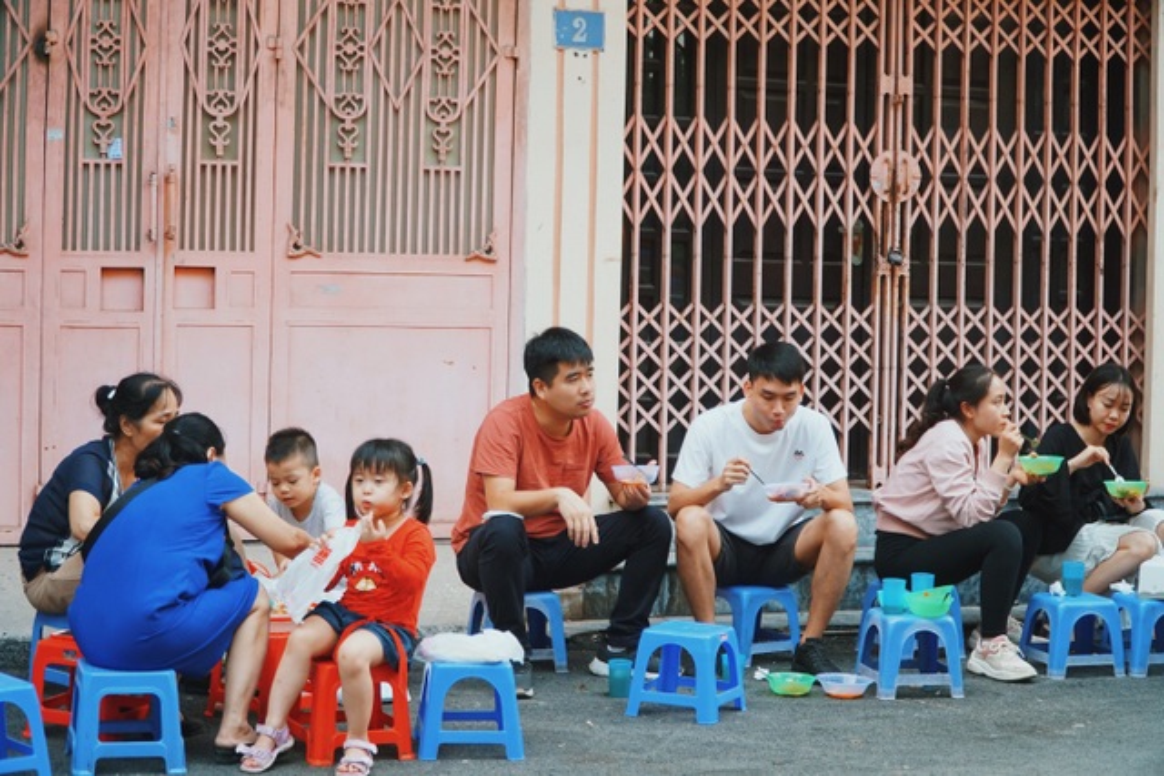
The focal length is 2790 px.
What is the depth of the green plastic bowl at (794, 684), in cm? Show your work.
Endpoints: (766, 680), (814, 683)
Physical size ~ 17.8 cm
Size in pixels = sqrt((814 - 766)**2 + (683 - 680)**2) = 48 px
Depth = focal length * physical size / size in pixels = 2790 * 17.8 / 48 = 1034.6 cm
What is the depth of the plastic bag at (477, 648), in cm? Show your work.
Endpoints: (417, 648), (523, 648)
Physical size ~ 33.0 cm
Size in pixels = 523 - 417 = 106 px
Depth = focal length * physical size / size in pixels = 2790 * 33.0 / 106 = 868.6 cm
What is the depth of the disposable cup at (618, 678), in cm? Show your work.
Endpoints: (620, 658), (619, 698)
Physical size ~ 14.4 cm
Size in pixels = sqrt((620 - 619)**2 + (698 - 658)**2) = 40 px
Depth = focal length * physical size / size in pixels = 2790 * 14.4 / 40 = 1004.4 cm
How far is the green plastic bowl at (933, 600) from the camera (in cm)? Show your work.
Endpoints: (907, 607), (952, 600)
Physical size ~ 16.6 cm
Size in pixels = sqrt((952 - 907)**2 + (607 - 600)**2) = 46 px
Depth = focal length * physical size / size in pixels = 2790 * 16.6 / 46 = 1006.8 cm
